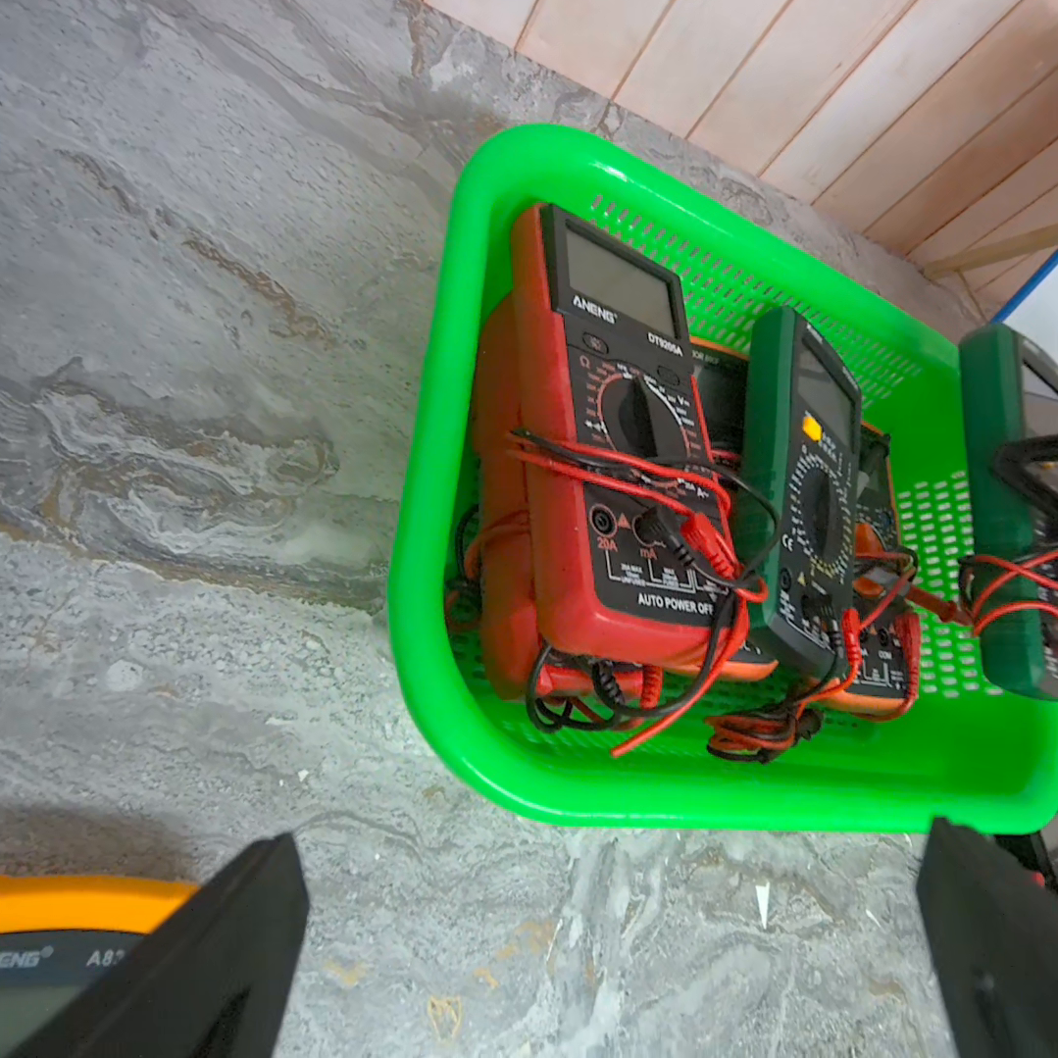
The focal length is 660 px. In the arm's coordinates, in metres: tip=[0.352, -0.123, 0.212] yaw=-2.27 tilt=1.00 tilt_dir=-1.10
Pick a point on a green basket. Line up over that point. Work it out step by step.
Green basket: pixel (972, 761)
Where the gripper would land: (340, 818)
Offset right in the picture ≈ 0.313 m
Offset up in the picture ≈ 0.023 m
Picture right, in the arm's axes = (cos(yaw), sin(yaw)) = (cos(-2.27), sin(-2.27)) = (-0.644, -0.765)
Picture up, in the arm's axes = (-sin(yaw), cos(yaw)) = (0.765, -0.644)
Move = offset right * picture right + offset up * picture up = 0.313 * (-0.644, -0.765) + 0.023 * (0.765, -0.644) = (-0.184, -0.254) m
Goal = tip + move = (0.352, -0.123) + (-0.184, -0.254) = (0.168, -0.377) m
Distance to move = sqrt((-0.184)^2 + (-0.254)^2) = 0.314 m
Lined up before the move (within 0.02 m)? 0.314 >= 0.02, so no
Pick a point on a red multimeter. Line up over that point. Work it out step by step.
Red multimeter: pixel (605, 393)
Where the gripper would land: (340, 818)
Offset right in the picture ≈ 0.055 m
Offset up in the picture ≈ 0.138 m
Picture right, in the arm's axes = (cos(yaw), sin(yaw)) = (cos(-2.27), sin(-2.27)) = (-0.644, -0.765)
Picture up, in the arm's axes = (-sin(yaw), cos(yaw)) = (0.765, -0.644)
Move = offset right * picture right + offset up * picture up = 0.055 * (-0.644, -0.765) + 0.138 * (0.765, -0.644) = (0.070, -0.131) m
Goal = tip + move = (0.352, -0.123) + (0.070, -0.131) = (0.422, -0.254) m
Distance to move = sqrt(0.070^2 + (-0.131)^2) = 0.149 m
Lined up before the move (within 0.02 m)? 0.149 >= 0.02, so no
